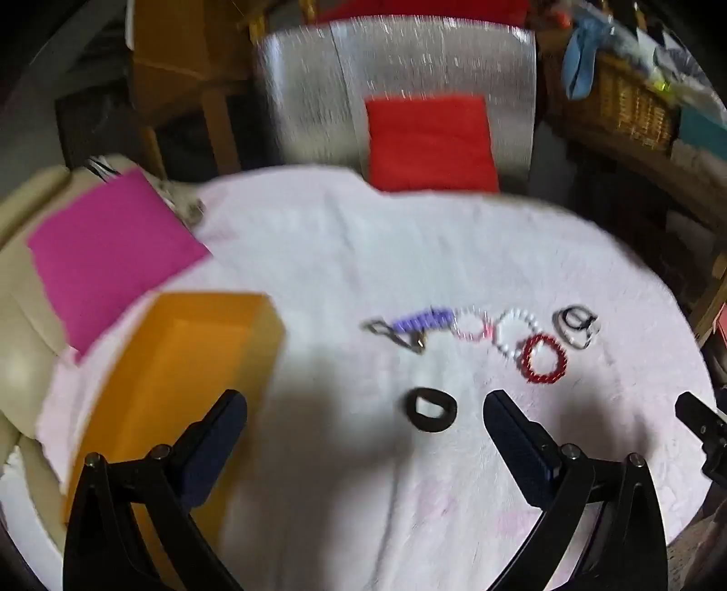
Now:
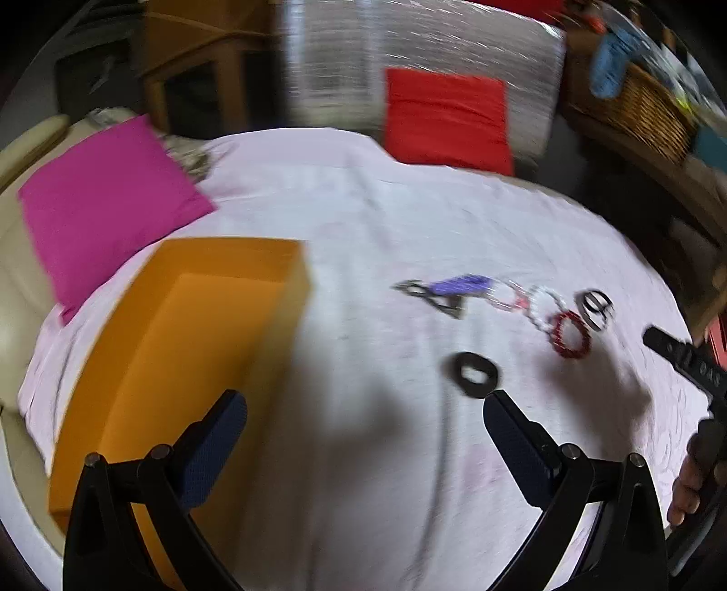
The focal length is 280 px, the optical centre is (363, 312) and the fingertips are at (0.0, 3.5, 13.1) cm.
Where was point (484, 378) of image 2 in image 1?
[440, 412]
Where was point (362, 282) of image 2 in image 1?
[332, 324]
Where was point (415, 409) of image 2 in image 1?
[372, 445]
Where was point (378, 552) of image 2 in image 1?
[335, 572]
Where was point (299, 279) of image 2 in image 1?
[271, 326]
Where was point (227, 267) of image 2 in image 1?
[214, 315]
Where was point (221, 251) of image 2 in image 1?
[207, 302]
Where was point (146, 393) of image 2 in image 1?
[148, 424]
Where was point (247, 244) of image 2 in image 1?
[227, 297]
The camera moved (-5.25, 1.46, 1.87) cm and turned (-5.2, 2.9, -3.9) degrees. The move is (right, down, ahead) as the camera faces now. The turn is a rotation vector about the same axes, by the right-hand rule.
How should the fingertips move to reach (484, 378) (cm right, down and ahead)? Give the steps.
Match in image 1: (440, 412)
Lens distortion: too large to triangulate
Depth by eye ≈ 22.3 cm
Right of the camera ≈ 10.6 cm
Down from the camera ≈ 5.7 cm
Offset = (right, down, depth) - fingertips = (10.6, 5.7, 22.3) - (0.0, 3.5, 13.1) = (10.6, 2.2, 9.2) cm
If I closed now, would that point be between the fingertips? no
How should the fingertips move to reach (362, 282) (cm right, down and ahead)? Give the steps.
Match in image 1: (332, 324)
Lens distortion: small
Without the rotation = (332, 324) rotated by (5.2, -2.9, 3.9) degrees = (318, 296)
Parallax in x = 318 - 362 = -44 px
Pixels from centre = 318 - 363 = -45 px
Depth = (focal length · move right - pixels from centre · move ahead) / parallax = (280 · (-5.25) - (-45) · 1.87) / (-44) = (-1470 - (-84.15)) / (-44) = -1385.85 / (-44) = 31.5 cm
Right of the camera = (x - centre x) · depth / focal length = (362 - 363) · 31.5 / 280 = -0.1 cm
Down from the camera = (y - centre y) · depth / focal length = (282 - 312) · 31.5 / 280 = -3.4 cm
Offset = (right, down, depth) - fingertips = (-0.1, -3.4, 31.5) - (0.0, 3.5, 13.1) = (-0.1, -6.9, 18.4) cm
If I closed now, would that point be between the fingertips? no
